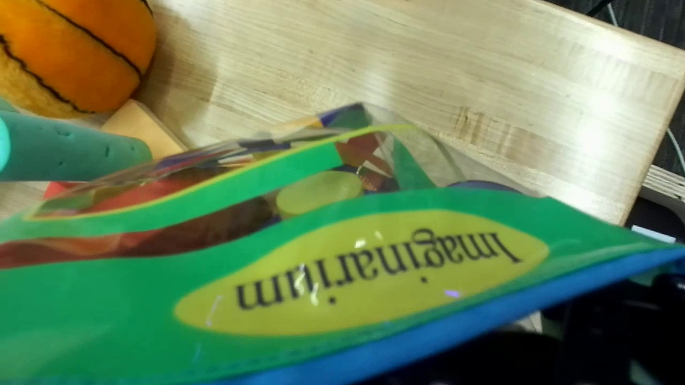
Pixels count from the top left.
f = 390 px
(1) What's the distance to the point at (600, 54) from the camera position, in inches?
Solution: Approx. 12 in.
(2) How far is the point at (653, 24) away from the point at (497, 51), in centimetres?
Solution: Approx. 112 cm.
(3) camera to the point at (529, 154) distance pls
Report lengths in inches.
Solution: Approx. 12 in.
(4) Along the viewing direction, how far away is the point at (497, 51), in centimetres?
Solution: Approx. 32 cm.
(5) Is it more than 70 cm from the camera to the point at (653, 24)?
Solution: Yes.
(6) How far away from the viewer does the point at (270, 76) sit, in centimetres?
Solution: Approx. 34 cm.
